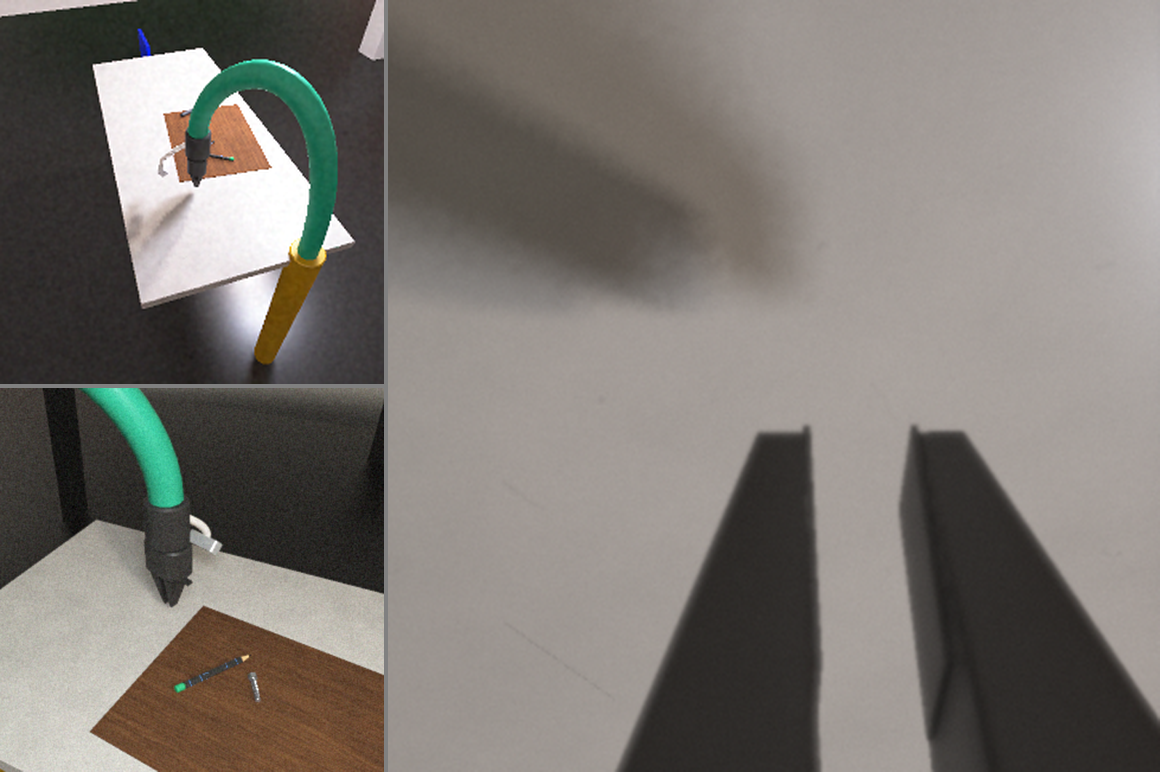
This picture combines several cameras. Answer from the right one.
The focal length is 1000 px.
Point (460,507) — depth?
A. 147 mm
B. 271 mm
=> A
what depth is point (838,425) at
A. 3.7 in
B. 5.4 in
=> B
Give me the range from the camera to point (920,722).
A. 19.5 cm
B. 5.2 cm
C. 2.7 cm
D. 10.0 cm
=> A
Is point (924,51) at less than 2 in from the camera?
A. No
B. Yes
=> A
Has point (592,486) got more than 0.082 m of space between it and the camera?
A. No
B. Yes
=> B
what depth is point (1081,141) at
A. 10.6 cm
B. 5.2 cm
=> A
